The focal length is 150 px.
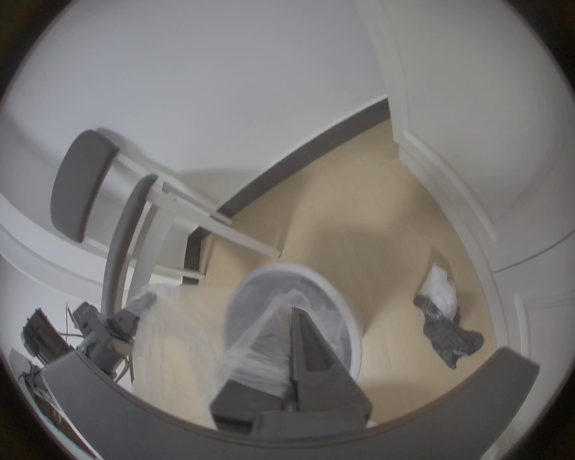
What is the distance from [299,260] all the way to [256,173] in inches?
15.52

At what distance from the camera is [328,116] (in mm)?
454

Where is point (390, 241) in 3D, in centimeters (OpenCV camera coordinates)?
(26.6, 2.6, 34.7)

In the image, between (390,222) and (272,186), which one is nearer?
(390,222)

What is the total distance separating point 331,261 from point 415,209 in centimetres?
27.5

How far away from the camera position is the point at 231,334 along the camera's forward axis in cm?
23.5

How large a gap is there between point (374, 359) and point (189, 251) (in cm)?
97.2

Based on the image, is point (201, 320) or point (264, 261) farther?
point (201, 320)

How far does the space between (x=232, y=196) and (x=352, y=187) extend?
0.514 meters

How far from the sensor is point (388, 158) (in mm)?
426

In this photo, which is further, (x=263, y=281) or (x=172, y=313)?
(x=172, y=313)

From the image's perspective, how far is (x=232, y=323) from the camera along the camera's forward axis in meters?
0.244

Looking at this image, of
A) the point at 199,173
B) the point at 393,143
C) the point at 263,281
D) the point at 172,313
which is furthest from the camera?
the point at 172,313

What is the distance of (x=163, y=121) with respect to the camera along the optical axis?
342 millimetres

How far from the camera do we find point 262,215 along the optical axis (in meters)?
0.663

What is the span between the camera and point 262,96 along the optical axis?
0.370 m

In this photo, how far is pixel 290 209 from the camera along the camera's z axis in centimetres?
58.6

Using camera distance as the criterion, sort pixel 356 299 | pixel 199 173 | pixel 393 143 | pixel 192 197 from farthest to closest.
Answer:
pixel 192 197 > pixel 199 173 > pixel 393 143 > pixel 356 299

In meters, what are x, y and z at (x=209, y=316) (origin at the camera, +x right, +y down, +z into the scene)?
(-0.360, 0.400, 0.617)

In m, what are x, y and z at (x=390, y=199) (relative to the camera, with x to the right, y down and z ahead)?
(0.297, -0.093, 0.383)

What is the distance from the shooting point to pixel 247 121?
1.402 feet

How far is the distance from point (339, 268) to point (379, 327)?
0.597 feet

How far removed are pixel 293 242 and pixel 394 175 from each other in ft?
1.300
